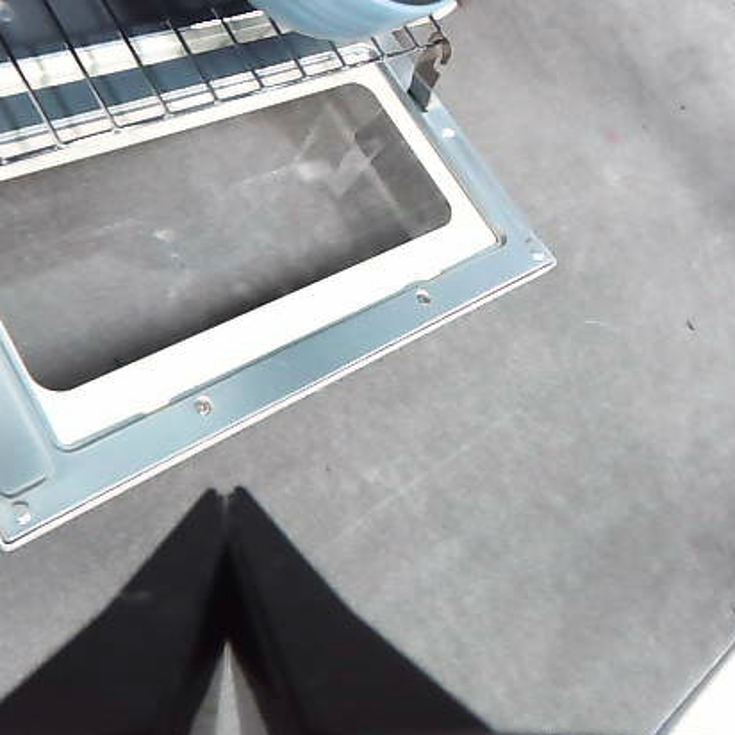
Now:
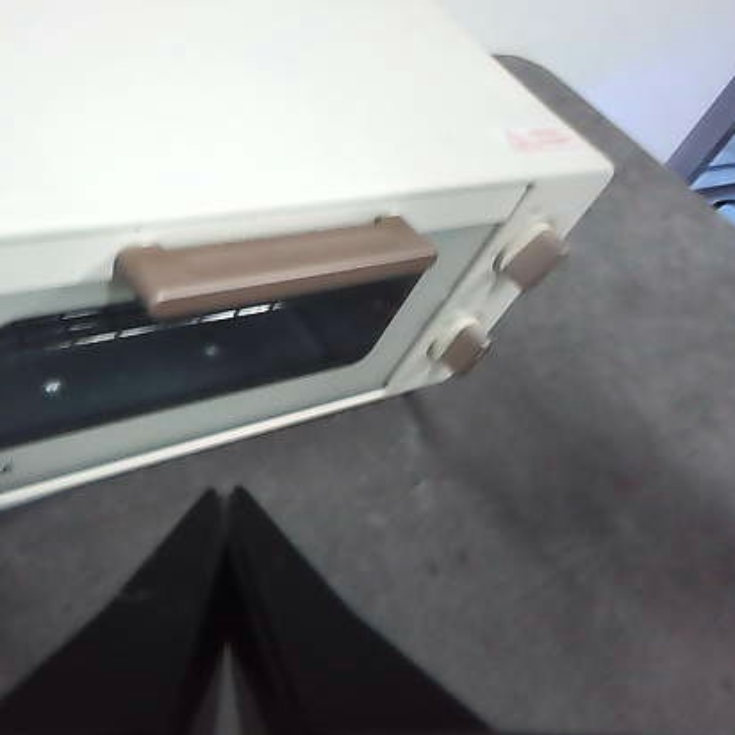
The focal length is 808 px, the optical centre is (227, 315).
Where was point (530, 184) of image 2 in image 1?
out of view
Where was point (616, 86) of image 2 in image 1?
out of view
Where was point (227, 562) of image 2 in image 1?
on the gripper
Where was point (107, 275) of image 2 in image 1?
out of view
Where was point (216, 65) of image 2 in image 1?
out of view
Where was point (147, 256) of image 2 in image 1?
out of view
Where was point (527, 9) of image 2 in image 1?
out of view
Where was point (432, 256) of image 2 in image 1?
out of view
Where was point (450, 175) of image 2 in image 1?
out of view
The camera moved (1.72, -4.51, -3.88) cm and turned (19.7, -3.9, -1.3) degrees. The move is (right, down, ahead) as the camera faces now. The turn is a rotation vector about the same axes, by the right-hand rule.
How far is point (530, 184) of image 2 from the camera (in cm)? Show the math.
In image 1: out of view, so can't triangulate
Depth by eye ≈ 38.3 cm
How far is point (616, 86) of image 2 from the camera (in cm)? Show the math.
In image 1: out of view, so can't triangulate
Depth by eye ≈ 128.1 cm
